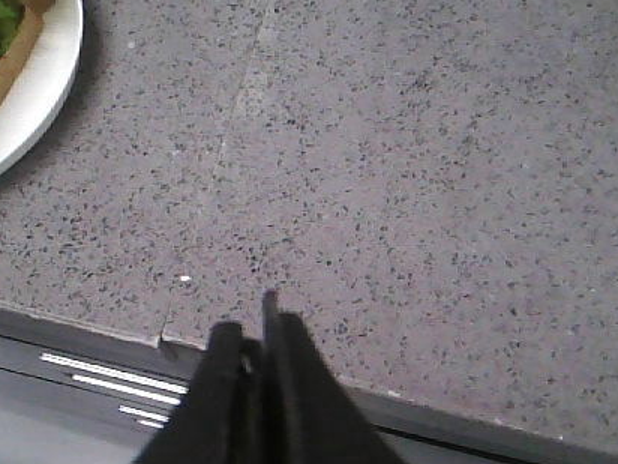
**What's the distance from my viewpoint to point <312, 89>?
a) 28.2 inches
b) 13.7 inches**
b

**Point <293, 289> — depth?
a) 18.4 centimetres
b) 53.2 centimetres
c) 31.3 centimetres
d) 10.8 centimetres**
c

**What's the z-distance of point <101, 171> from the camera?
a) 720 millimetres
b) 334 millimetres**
b

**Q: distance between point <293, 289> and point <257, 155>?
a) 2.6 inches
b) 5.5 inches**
a

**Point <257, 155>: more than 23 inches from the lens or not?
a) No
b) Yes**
a

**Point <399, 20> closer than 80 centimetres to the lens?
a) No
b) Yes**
b

